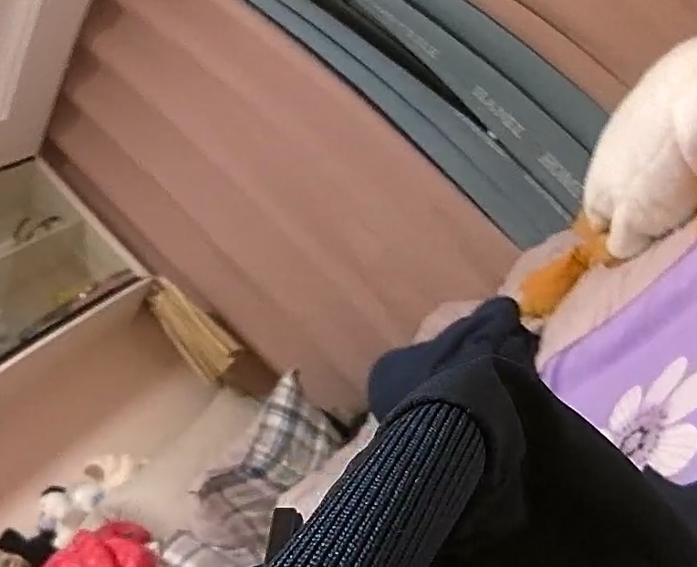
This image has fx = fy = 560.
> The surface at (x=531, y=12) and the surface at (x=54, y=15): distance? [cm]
approx. 158.9 cm
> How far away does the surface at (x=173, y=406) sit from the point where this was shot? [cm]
approx. 200.4 cm
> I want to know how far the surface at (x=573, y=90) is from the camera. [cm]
approx. 130.2 cm
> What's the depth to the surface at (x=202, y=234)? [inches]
approx. 78.4 in
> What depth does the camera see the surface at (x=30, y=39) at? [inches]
approx. 66.1 in
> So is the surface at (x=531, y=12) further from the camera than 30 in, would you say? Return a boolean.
true
